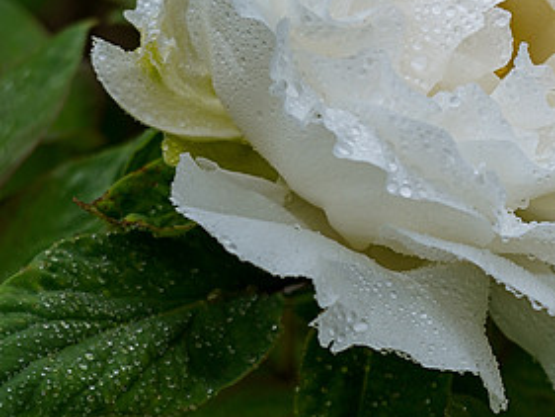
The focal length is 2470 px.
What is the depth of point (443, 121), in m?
0.490
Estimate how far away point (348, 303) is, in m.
0.487
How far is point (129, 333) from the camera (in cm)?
52.5
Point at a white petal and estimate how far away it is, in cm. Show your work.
Location: (346, 275)
Edge pixels: (176, 176), (496, 362)
Apparent size = √((496 − 176)² + (362 − 176)²) = 370 px
Physical size ≈ 7.4 cm
Distance = focal length × physical size / apparent size = 2470 × 7.4 / 370 = 49.4 cm
